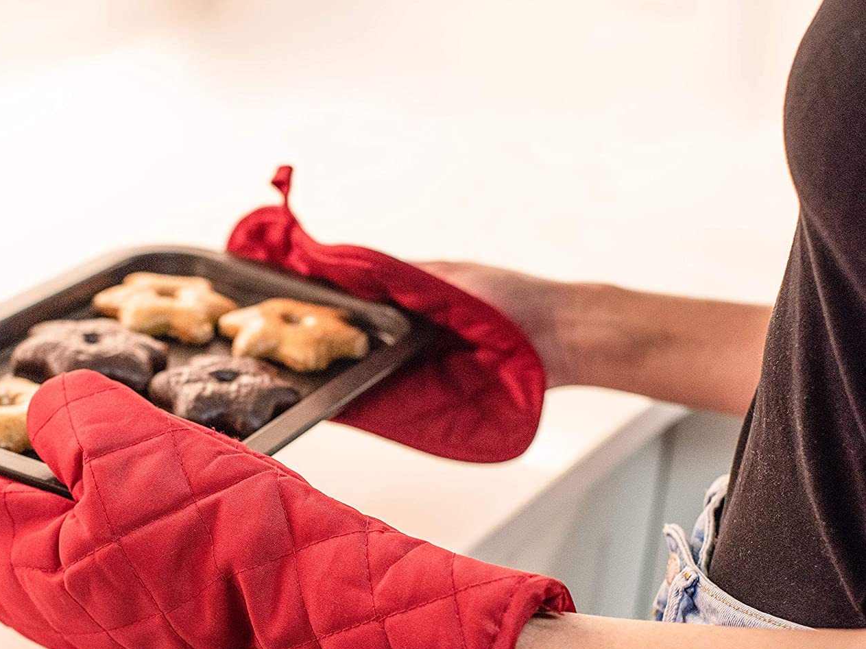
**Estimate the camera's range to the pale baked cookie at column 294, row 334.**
110 cm or so.

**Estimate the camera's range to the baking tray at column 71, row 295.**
115 cm or so.

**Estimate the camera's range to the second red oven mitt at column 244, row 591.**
86 cm or so.

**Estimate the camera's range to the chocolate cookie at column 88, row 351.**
106 cm or so.

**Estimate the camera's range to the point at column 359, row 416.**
111 cm or so.

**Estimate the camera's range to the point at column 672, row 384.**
112 cm or so.

